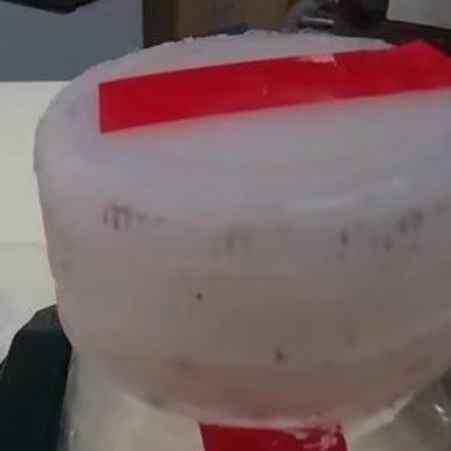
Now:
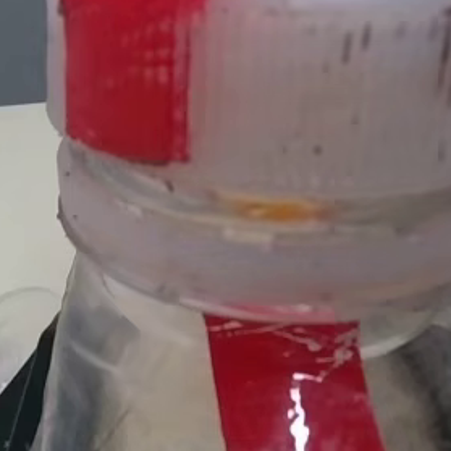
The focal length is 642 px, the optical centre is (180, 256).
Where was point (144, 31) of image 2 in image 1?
moved
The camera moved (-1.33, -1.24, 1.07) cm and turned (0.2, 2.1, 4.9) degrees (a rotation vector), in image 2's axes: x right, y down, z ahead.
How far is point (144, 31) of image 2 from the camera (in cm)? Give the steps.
Match in image 1: it moved, so can't triangulate
Depth ≈ 6.2 cm
